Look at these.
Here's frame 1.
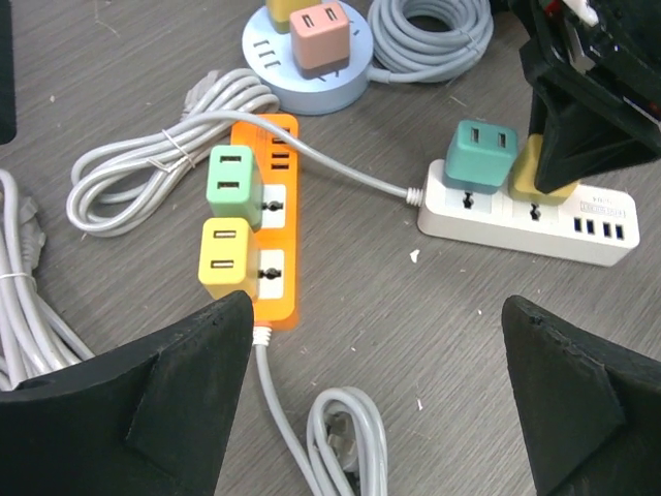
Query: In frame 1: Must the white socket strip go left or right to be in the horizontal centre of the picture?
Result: Left
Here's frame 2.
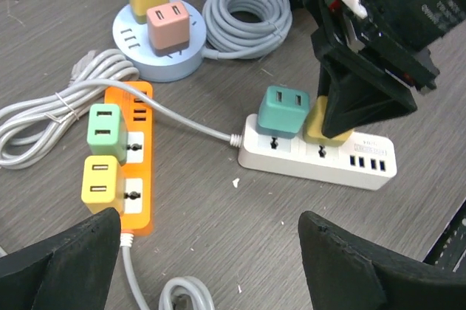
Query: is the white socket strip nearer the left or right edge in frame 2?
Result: Right
